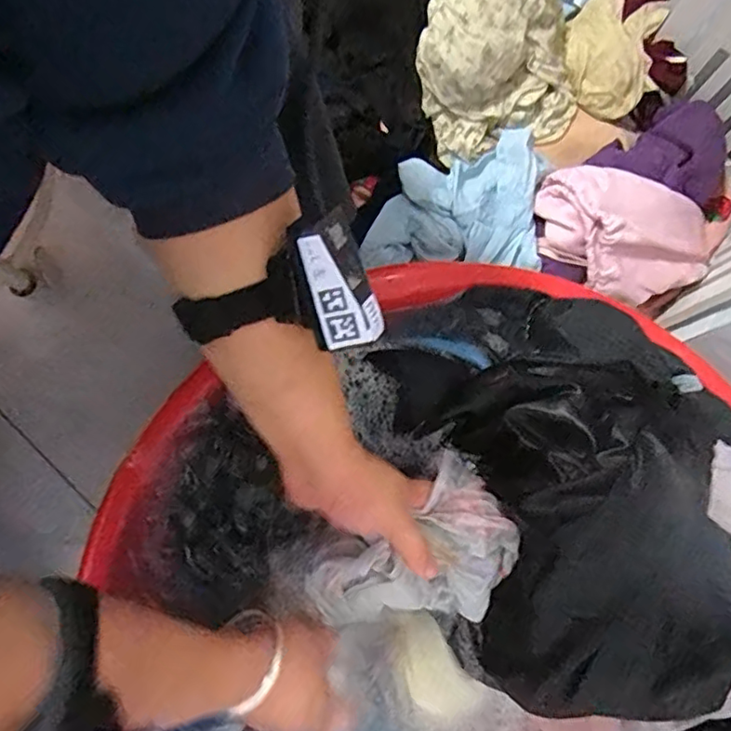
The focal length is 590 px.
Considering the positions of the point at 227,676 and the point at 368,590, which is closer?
the point at 227,676

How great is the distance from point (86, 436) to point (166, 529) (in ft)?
0.905

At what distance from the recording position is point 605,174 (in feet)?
1.874

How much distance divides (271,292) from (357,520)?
0.153m

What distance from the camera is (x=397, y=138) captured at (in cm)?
62.0

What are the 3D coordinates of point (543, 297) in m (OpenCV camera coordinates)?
(0.144, -0.055, 0.482)

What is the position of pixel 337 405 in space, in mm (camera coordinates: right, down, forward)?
(-17, 24, 361)

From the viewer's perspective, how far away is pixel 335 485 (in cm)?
36.2

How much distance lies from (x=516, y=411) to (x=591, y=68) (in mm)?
399

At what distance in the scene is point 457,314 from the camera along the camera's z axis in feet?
1.625

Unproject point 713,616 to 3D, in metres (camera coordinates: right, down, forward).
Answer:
(0.207, 0.149, 0.353)

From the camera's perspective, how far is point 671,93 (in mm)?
637

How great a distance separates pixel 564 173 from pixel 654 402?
9.99 inches

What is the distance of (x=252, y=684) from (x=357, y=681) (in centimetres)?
10.6

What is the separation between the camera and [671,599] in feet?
1.175

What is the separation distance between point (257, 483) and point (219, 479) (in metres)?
0.029

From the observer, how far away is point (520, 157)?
1.921ft

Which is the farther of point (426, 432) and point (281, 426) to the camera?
point (426, 432)

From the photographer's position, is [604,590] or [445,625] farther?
[445,625]

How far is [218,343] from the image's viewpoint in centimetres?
32.6

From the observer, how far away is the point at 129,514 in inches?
17.99

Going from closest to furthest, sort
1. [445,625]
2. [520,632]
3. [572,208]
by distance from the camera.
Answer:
[520,632], [445,625], [572,208]

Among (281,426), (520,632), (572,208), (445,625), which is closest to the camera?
(281,426)
